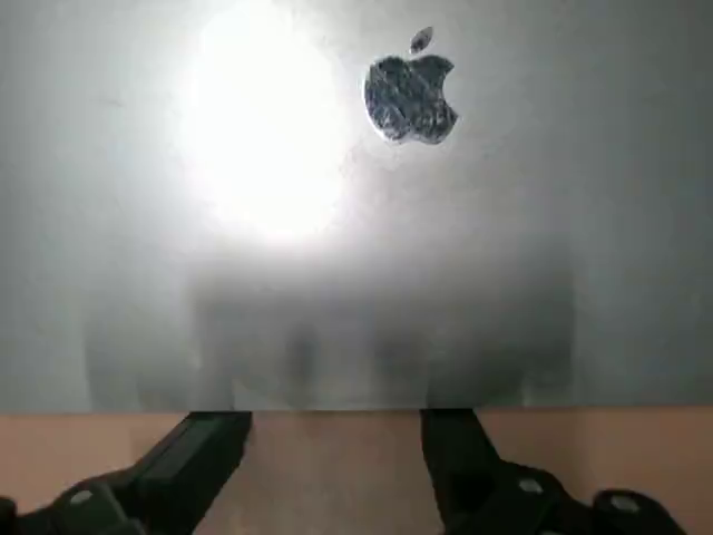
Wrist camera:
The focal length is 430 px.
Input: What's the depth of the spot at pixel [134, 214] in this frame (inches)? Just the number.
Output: 4.7
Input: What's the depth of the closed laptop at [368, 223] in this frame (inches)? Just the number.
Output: 4.6
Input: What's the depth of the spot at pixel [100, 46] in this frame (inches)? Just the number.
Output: 4.5
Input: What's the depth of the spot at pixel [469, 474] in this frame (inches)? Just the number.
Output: 3.6
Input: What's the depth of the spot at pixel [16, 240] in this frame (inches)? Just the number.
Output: 4.9
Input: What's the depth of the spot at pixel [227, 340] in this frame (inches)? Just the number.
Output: 4.9
